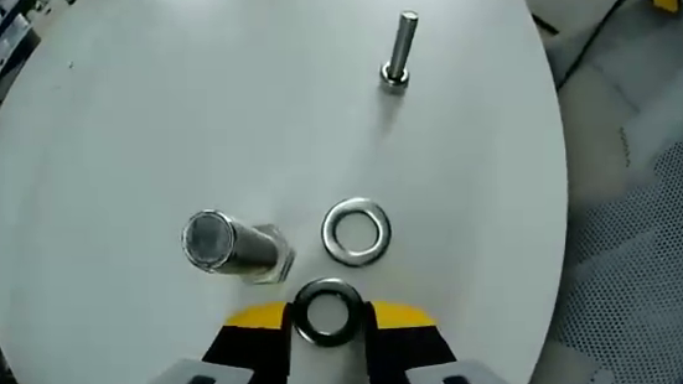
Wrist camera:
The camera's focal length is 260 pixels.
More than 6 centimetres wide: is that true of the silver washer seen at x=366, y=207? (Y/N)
N.
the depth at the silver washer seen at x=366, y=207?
14.2 centimetres.
